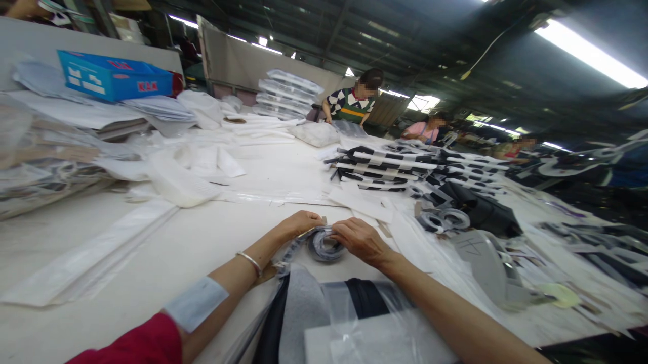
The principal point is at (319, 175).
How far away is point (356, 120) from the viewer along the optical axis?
4.913ft

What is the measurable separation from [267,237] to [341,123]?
1432 millimetres

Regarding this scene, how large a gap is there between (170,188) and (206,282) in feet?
0.93

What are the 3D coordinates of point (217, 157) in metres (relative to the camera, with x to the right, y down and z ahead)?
(-0.356, -0.083, 0.542)

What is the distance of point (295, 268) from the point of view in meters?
0.28

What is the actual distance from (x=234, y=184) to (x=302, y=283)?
0.39 metres

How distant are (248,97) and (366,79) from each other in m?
1.39

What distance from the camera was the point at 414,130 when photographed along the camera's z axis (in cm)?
196.5

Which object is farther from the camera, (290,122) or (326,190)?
(290,122)

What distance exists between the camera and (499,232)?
0.59 metres

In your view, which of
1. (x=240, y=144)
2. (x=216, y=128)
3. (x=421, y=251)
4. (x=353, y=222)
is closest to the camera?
(x=353, y=222)

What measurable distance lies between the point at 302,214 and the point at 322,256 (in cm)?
12.1

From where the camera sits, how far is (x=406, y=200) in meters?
0.69

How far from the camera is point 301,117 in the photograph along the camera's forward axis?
114.6cm

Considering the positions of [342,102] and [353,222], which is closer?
[353,222]

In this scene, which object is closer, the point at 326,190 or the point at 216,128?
the point at 326,190

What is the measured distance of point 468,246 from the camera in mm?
475

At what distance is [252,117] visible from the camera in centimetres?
94.6

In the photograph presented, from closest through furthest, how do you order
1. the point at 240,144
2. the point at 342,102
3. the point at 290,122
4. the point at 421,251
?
1. the point at 421,251
2. the point at 240,144
3. the point at 290,122
4. the point at 342,102

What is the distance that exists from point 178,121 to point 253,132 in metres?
0.30

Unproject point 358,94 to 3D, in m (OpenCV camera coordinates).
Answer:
(0.344, -0.962, 1.380)

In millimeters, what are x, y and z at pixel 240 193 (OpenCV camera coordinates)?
(-234, 70, 463)

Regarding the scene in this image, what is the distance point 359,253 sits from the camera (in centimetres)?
30.8
